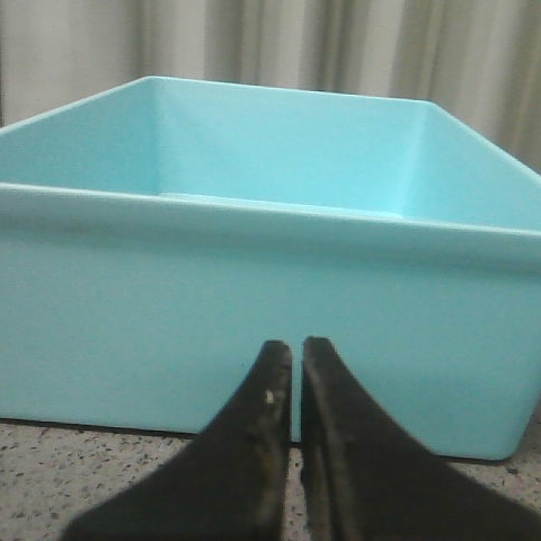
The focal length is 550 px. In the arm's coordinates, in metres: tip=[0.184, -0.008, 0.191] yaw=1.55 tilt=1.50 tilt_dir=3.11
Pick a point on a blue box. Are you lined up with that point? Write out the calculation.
Blue box: pixel (156, 225)
Spot straight below the gripper: below the image
Gap right in the image ≈ -0.045 m
Gap up in the image ≈ 0.077 m
Image right, in the arm's axes = (cos(yaw), sin(yaw)) = (cos(1.55), sin(1.55)) = (0.021, 1.000)
Image up, in the arm's axes = (-sin(yaw), cos(yaw)) = (-1.000, 0.021)
Move = gap right × image right + gap up × image up = -0.045 × (0.021, 1.000) + 0.077 × (-1.000, 0.021) = (-0.078, -0.043) m
Target = tip + move = (0.184, -0.008) + (-0.078, -0.043) = (0.106, -0.051) m
Length of the move = √((-0.078)² + (-0.043)²) = 0.089 m
Lined up (within 0.02 m)? 0.089 ≥ 0.02, so no
